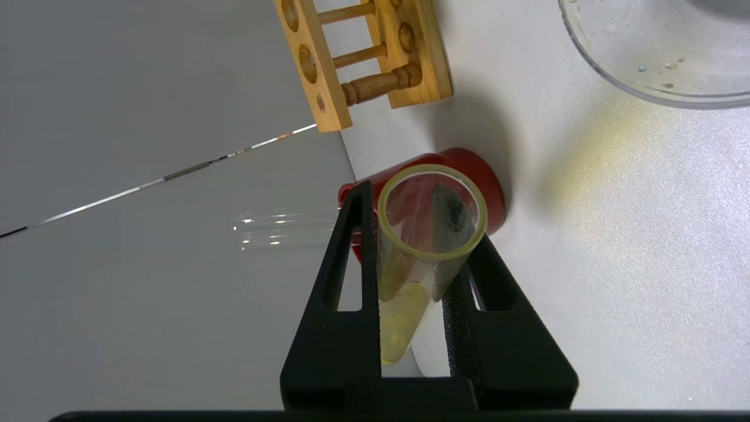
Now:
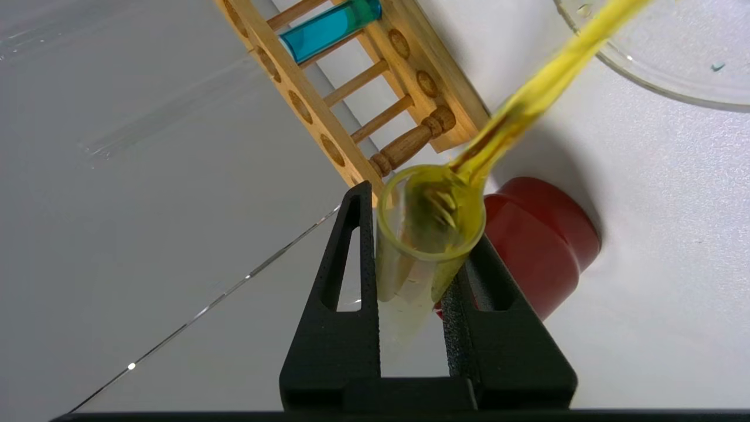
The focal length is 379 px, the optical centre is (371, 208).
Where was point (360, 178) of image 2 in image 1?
[328, 101]
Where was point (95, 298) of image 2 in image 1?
out of view
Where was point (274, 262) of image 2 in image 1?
[195, 173]
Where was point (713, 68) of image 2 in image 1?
[641, 69]
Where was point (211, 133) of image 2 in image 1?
[161, 18]
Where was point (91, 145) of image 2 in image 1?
out of view
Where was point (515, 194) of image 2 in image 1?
[453, 158]
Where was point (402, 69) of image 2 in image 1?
[388, 17]
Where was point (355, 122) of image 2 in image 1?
hidden
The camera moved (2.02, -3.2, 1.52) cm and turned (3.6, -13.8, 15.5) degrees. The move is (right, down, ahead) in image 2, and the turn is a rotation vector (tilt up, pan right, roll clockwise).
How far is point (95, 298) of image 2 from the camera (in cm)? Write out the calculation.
In image 1: out of view, so can't triangulate
Estimated depth ≈ 36.5 cm
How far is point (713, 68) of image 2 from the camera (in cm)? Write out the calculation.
In image 1: (641, 69)
Lens distortion: small
Without the rotation = (641, 69) rotated by (-3.6, 13.8, -15.5) degrees = (738, -25)
Disparity in y = -25 - 68 = -93 px
Pixels from centre = -25 - 208 = -233 px
Depth = (focal length · move down - pixels from centre · move ahead) / disparity = (379 · (-3.2) - (-233) · 1.52) / (-93) = (-1212.8 - (-354.16)) / (-93) = -858.64 / (-93) = 9.2 cm
